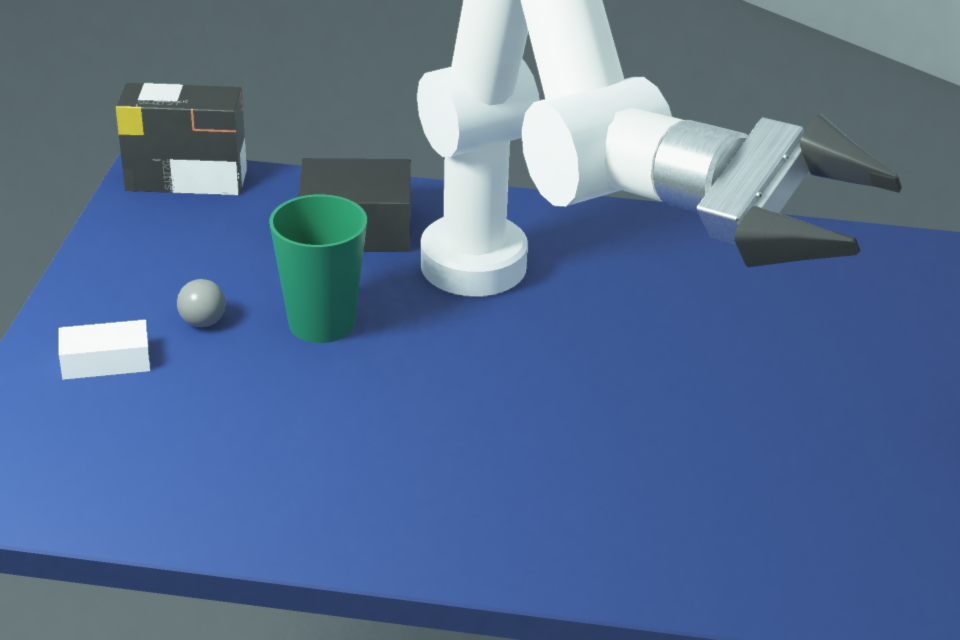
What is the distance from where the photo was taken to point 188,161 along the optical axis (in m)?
1.709

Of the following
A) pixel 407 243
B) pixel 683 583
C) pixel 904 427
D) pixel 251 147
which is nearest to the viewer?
pixel 683 583

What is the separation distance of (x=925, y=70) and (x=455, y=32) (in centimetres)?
104.8

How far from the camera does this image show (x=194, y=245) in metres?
1.656

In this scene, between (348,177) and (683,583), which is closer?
(683,583)

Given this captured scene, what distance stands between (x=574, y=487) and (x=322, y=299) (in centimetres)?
28.4

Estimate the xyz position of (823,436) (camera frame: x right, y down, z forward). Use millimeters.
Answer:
(286, 97, 1448)

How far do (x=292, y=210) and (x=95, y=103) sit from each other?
7.291ft

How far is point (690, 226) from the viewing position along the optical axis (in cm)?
170.7

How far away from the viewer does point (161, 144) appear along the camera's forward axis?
1.699 meters

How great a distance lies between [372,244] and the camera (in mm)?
1650

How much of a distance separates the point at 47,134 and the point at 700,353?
7.486 feet

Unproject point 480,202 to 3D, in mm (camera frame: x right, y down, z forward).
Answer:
(0, -105, 1559)

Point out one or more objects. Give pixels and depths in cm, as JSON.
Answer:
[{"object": "box", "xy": [370, 191], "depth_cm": 163.9}]

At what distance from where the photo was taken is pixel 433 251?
5.235ft

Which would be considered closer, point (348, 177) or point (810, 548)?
point (810, 548)

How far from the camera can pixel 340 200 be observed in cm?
152.4

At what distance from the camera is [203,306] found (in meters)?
1.522
